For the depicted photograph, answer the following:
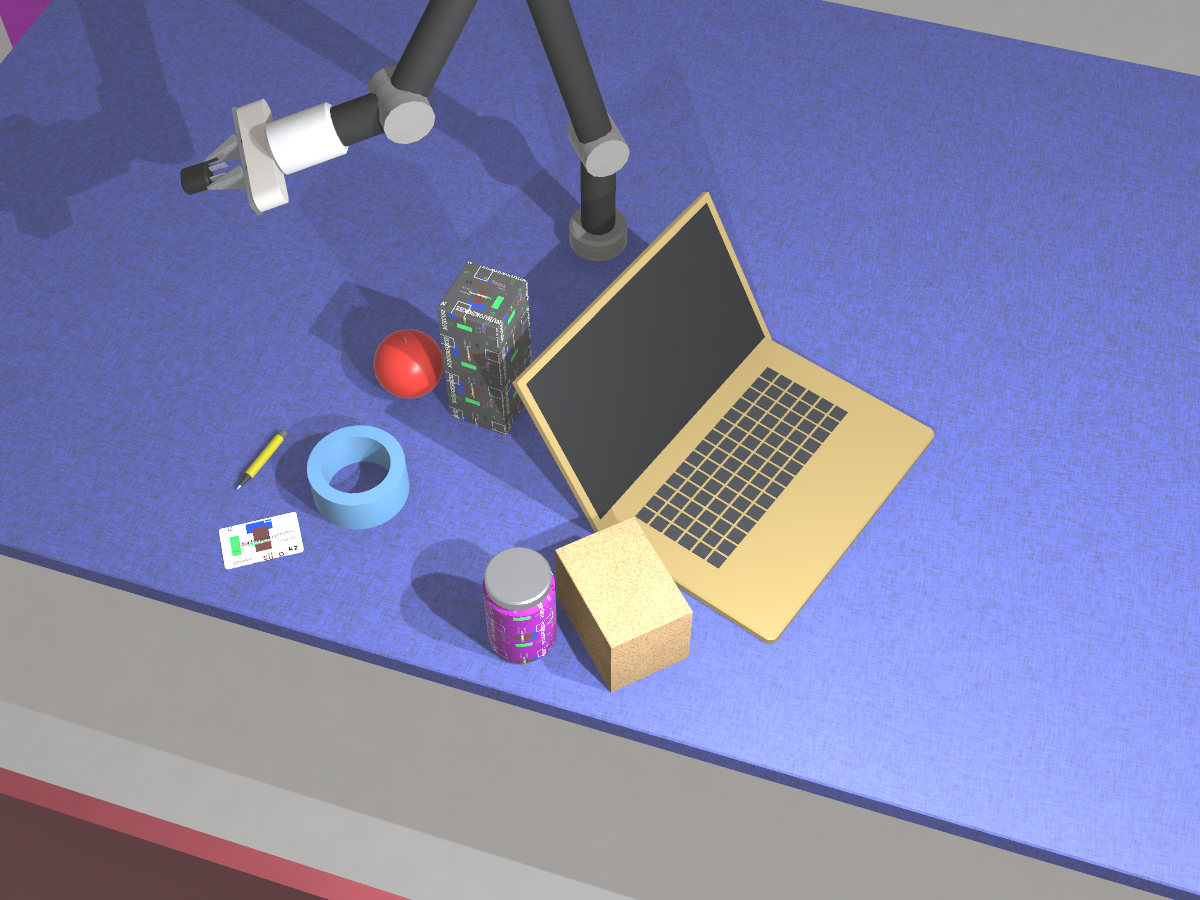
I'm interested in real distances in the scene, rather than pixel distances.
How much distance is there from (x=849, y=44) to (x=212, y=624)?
136.0cm

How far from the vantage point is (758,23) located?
86.86 inches

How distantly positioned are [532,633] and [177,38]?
3.684 ft

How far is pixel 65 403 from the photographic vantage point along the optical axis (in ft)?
5.94

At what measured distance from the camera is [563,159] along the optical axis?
204.6 cm

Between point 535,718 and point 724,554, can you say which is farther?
point 535,718

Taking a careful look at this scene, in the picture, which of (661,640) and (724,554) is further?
(724,554)

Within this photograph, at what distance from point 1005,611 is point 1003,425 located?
0.816 feet

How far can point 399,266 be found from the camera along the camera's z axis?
6.348 ft

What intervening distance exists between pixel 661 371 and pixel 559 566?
0.27 meters

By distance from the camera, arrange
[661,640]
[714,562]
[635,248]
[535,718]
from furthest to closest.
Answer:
[535,718] → [635,248] → [714,562] → [661,640]

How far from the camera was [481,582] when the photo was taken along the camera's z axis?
166.8 cm

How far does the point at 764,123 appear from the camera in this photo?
208.6cm

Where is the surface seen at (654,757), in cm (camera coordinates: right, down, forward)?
(8.5, 47.9, 241.2)

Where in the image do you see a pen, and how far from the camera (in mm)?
(263,457), 1752 mm

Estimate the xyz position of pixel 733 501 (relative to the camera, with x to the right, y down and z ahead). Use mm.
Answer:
(148, 57, 1715)

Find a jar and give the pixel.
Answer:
(520, 605)

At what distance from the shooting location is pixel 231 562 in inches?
66.22

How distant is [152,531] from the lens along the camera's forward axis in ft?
5.60
